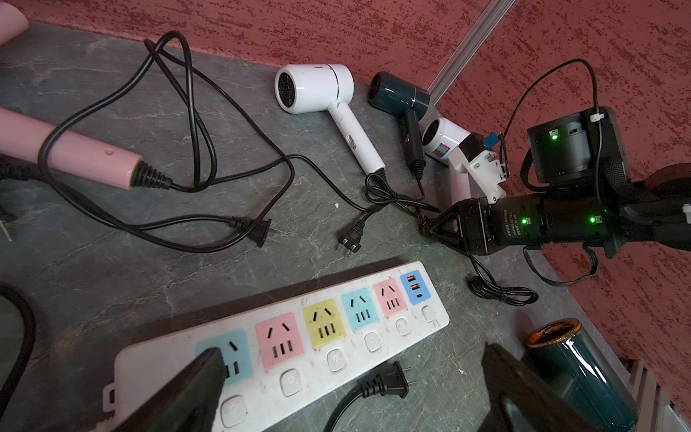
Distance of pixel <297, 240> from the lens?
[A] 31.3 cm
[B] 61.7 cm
A
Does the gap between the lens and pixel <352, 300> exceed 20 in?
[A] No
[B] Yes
A
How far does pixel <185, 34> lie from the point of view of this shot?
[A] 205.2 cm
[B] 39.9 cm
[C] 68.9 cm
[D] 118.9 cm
B
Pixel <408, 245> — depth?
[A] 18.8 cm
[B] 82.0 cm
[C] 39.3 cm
C
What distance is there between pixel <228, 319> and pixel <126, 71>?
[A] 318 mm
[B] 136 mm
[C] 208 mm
A
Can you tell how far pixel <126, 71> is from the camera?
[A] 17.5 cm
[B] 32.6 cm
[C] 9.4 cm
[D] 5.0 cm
B
